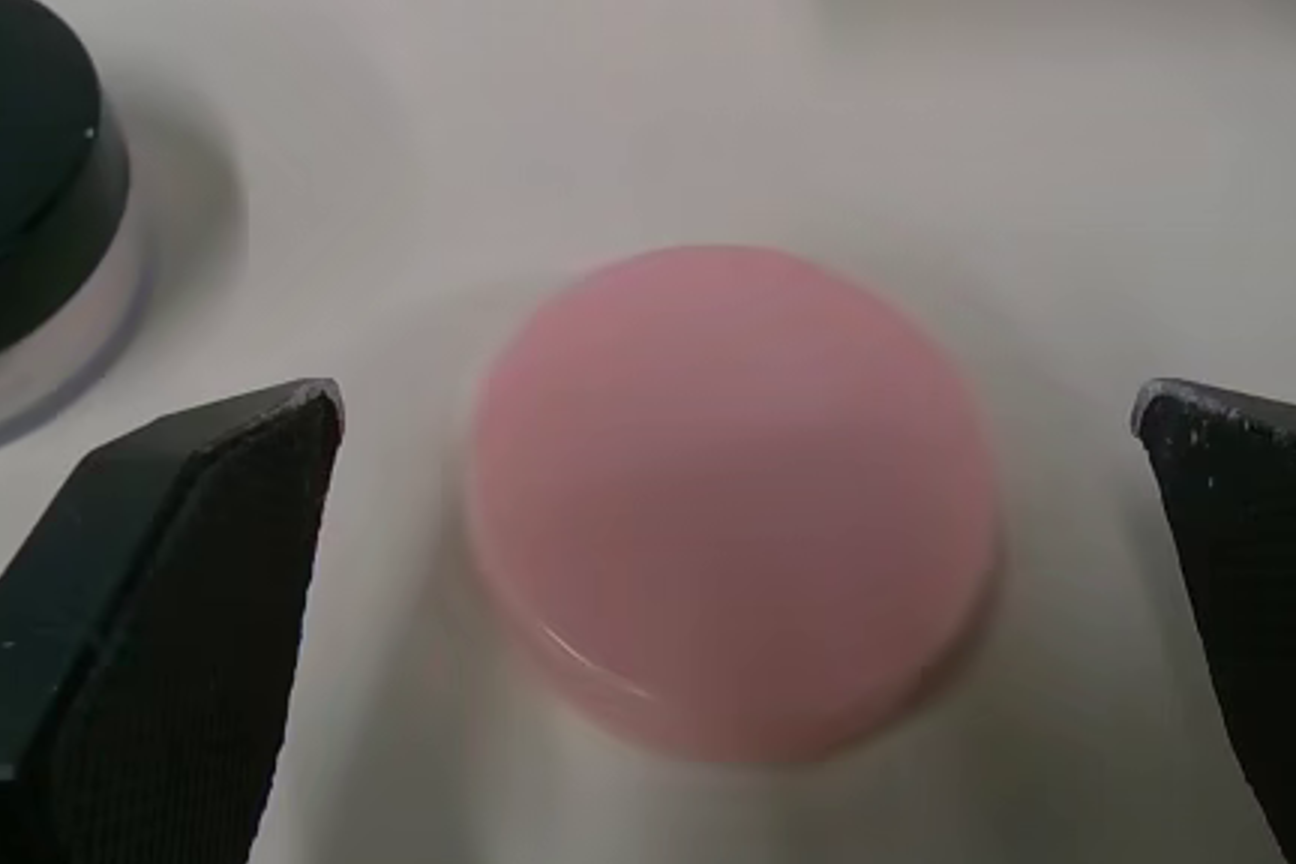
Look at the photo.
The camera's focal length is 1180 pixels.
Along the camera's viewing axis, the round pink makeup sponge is 4.5 inches out.
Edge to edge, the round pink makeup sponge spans 2.0 inches.
